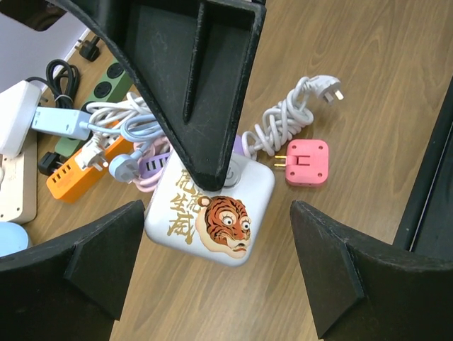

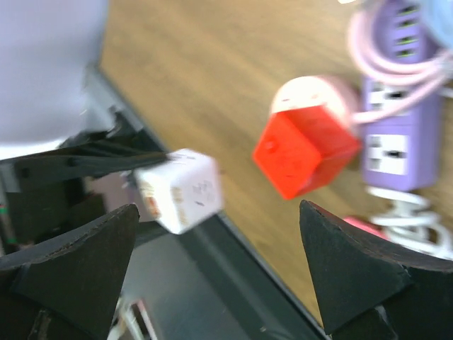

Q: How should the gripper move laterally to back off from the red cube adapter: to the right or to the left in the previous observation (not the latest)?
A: left
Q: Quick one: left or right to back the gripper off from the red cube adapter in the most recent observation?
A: left
